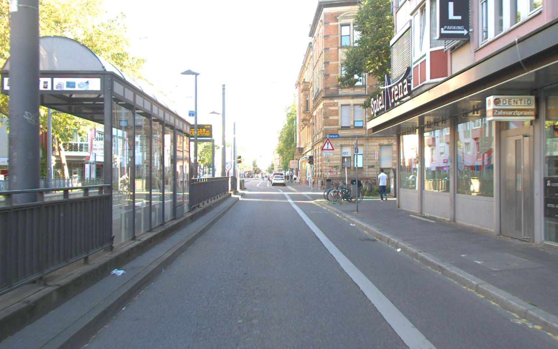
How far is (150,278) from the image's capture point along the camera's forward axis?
763 cm

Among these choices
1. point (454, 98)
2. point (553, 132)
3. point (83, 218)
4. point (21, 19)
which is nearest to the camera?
point (21, 19)

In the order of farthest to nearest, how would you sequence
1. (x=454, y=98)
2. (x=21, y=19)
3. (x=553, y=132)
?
(x=454, y=98) > (x=553, y=132) > (x=21, y=19)

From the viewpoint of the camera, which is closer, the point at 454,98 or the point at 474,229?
the point at 454,98

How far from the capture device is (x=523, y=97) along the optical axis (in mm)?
10612

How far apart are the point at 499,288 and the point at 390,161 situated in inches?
1726

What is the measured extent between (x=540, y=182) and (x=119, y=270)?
320 inches

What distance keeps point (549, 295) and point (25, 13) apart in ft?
22.1

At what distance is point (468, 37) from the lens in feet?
39.9

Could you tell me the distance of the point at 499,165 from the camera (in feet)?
40.5

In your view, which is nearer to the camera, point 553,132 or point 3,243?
point 3,243

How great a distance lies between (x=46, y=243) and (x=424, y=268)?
6.27m

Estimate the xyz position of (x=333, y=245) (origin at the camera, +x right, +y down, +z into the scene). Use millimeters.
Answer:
(1248, 1550, 12320)

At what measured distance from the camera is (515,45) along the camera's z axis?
9197 millimetres

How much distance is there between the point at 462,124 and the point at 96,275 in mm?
11918

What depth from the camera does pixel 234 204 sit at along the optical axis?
27741mm

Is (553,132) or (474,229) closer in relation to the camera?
(553,132)

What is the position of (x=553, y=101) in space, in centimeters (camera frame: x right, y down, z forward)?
(542, -138, 1058)

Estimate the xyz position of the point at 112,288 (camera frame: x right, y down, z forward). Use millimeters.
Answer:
(-2032, 1323, 6644)

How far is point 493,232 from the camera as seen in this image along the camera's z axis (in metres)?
13.1

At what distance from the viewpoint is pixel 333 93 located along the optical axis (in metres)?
51.3

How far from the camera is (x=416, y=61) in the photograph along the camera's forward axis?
58.5 feet

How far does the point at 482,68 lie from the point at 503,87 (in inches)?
21.6
